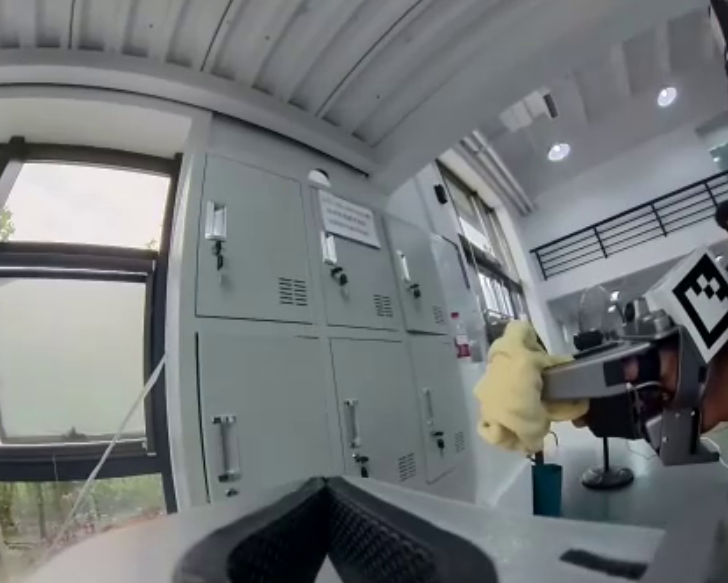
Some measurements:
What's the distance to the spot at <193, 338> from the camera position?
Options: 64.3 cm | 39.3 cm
39.3 cm
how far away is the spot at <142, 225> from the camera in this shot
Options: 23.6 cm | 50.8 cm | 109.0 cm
109.0 cm
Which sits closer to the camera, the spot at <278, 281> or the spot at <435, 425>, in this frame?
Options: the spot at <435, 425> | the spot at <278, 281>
the spot at <278, 281>
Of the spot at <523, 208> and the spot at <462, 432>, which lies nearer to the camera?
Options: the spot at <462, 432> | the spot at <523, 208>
the spot at <462, 432>
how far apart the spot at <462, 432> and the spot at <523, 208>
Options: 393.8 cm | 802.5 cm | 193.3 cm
802.5 cm
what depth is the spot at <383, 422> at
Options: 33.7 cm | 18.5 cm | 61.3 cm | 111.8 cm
61.3 cm
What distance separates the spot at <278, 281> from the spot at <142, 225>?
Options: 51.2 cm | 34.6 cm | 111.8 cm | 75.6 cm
111.8 cm
